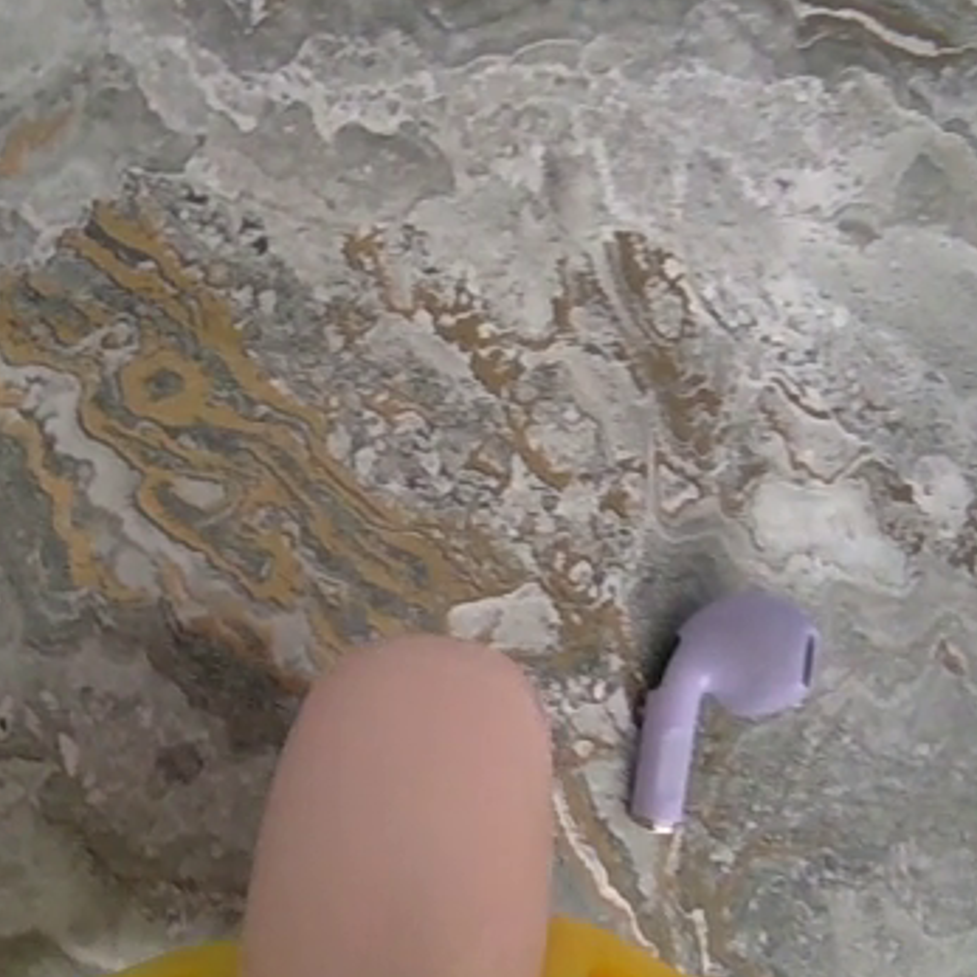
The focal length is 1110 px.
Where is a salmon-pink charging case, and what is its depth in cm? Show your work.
Location: (392, 871)
Endpoints: (242, 938), (542, 961)
Size in pixels = √((542 − 242)² + (961 − 938)²) = 301 px
True size ≈ 1.9 cm
Depth = focal length × true size / size in pixels = 1110 × 1.9 / 301 = 7.0 cm
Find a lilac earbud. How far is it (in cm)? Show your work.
Location: (747, 654)
Endpoints: (634, 770), (798, 606)
Size in pixels = √((798 − 634)² + (770 − 606)²) = 232 px
True size ≈ 2.8 cm
Depth = focal length × true size / size in pixels = 1110 × 2.8 / 232 = 13.4 cm
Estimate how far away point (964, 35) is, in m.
0.175
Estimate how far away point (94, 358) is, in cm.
9.9
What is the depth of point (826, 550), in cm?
16.1
